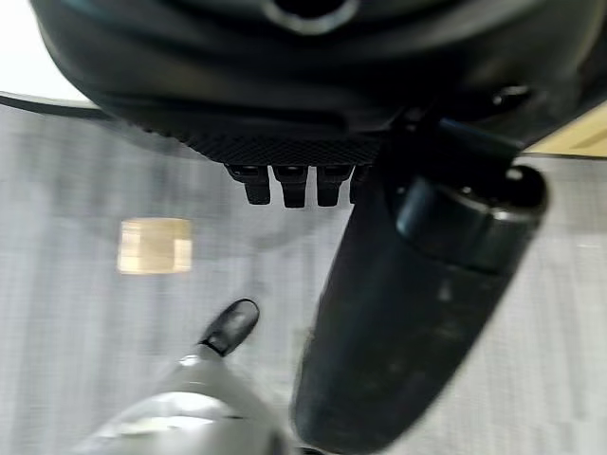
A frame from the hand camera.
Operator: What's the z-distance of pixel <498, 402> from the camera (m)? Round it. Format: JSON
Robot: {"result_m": 0.66}
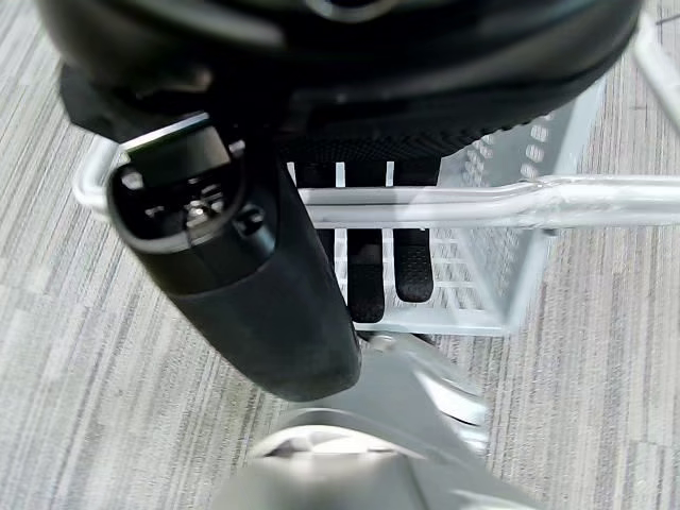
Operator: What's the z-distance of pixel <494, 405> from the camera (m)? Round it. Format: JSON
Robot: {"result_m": 0.57}
